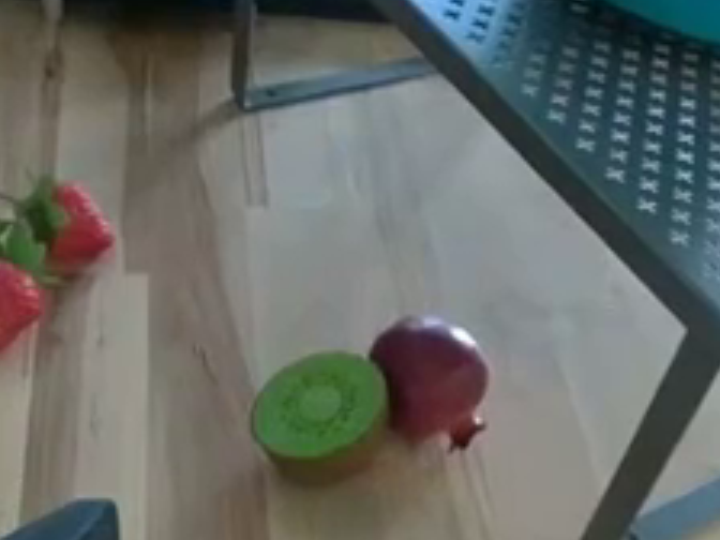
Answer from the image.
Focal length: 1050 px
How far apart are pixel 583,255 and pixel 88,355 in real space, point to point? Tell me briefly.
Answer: Measured point to point, pixel 583,255 and pixel 88,355 are 0.241 m apart.
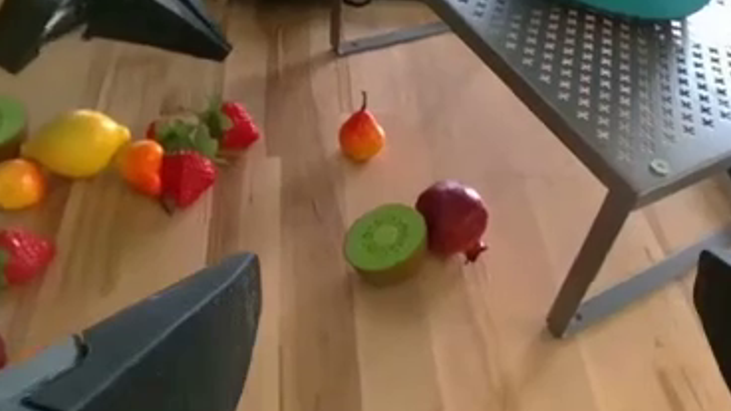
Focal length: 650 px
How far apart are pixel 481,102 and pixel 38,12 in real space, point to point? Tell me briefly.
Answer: Measured point to point, pixel 481,102 and pixel 38,12 are 0.335 m apart.
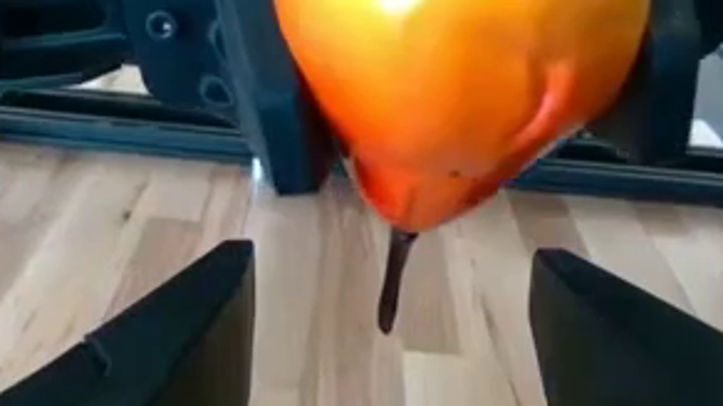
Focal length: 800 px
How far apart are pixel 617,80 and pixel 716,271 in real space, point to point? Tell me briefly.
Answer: Measured point to point, pixel 617,80 and pixel 716,271 are 0.539 m apart.
